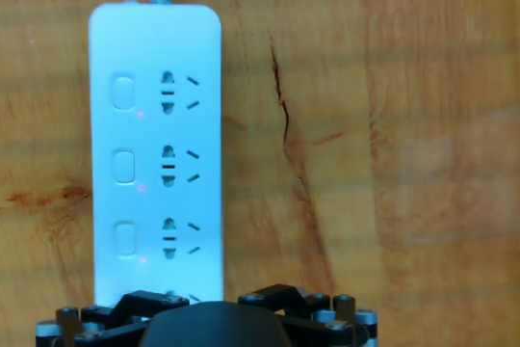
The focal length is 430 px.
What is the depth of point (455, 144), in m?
0.290
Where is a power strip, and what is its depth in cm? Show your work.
Position in the image: (153, 41)
Opposite edges: (92, 154), (219, 153)
Span in pixels = √((219 − 92)² + (154 − 153)²) = 127 px
Actual span ≈ 7.3 cm
Depth = focal length × actual span ÷ span in pixels = 430 × 7.3 ÷ 127 = 24.7 cm
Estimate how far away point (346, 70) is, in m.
0.281
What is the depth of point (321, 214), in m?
0.289
